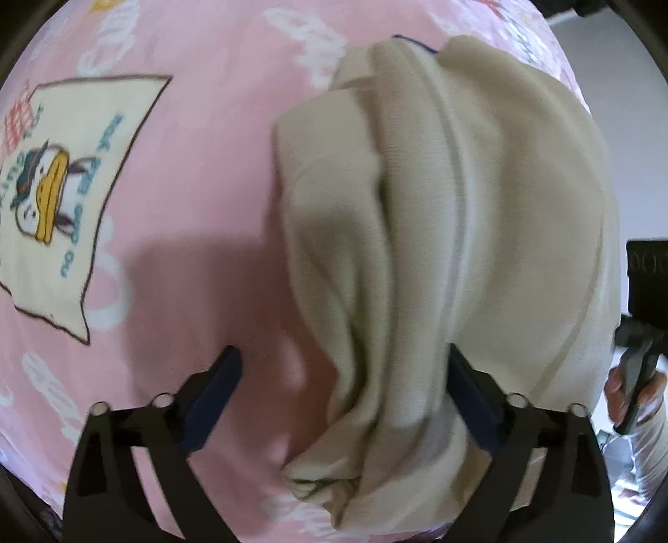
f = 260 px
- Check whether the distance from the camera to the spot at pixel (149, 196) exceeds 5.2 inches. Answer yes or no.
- No
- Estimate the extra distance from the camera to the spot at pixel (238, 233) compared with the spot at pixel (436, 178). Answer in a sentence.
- The gap is 0.9 inches.
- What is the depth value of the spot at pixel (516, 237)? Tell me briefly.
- Approximately 3.6 inches.
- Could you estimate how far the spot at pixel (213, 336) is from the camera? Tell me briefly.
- About 3.7 inches.
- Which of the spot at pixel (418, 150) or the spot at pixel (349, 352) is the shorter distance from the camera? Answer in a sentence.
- That would be the spot at pixel (418, 150).
